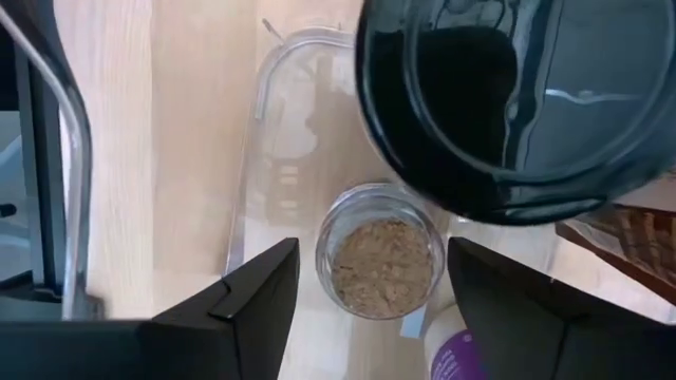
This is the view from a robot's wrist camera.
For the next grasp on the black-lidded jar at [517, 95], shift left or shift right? Right
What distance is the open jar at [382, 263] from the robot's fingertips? Approx. 13 mm
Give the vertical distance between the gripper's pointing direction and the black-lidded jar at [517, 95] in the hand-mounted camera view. Up by 52 mm
